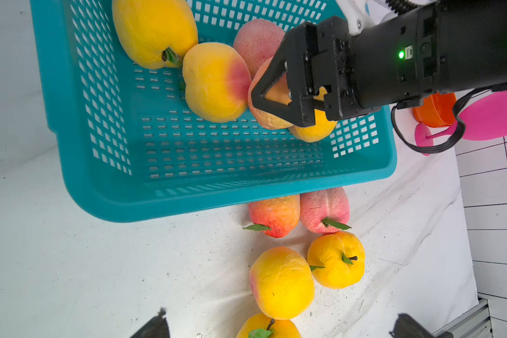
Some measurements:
which way must the turquoise basket at (152, 162) travel sideways to end up centred in the photo?
right
Measured from the camera's view, what's the offset of the turquoise basket at (152, 162) from the pink-orange peach at (324, 204) in left/right, up/down and forward/back? A rough figure will do.
left by 204 mm, up by 46 mm and back by 34 mm
Down or up in the picture: which way must the pink-orange peach at (324, 204) go to end up at the round yellow toy peach at (215, 67)?
up
Looking at the picture, would you say the pink-orange peach at (324, 204) is left or right of the round yellow toy peach at (215, 67)?
right
